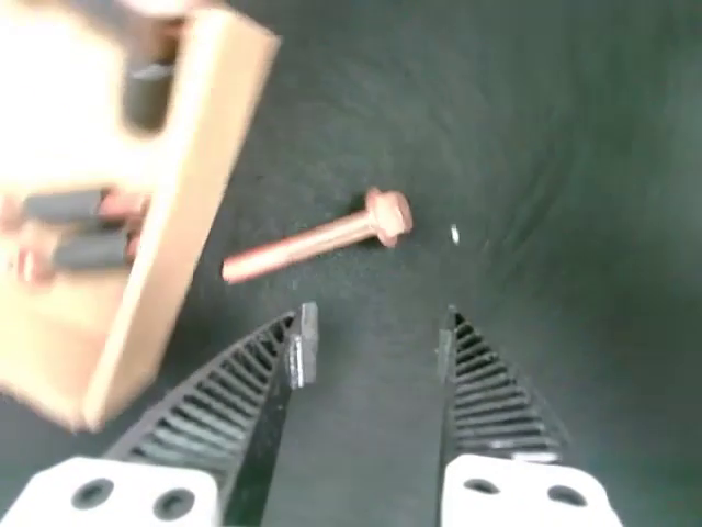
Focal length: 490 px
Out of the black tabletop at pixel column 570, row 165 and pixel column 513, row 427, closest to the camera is pixel column 513, row 427.
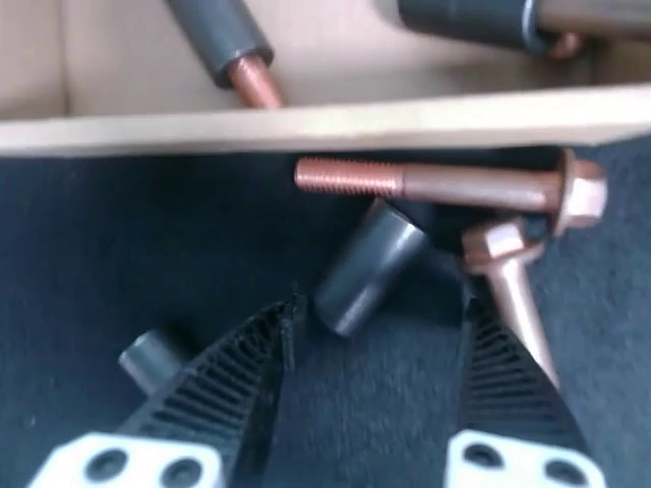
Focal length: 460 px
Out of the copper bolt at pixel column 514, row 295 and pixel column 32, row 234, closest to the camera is the copper bolt at pixel column 514, row 295.
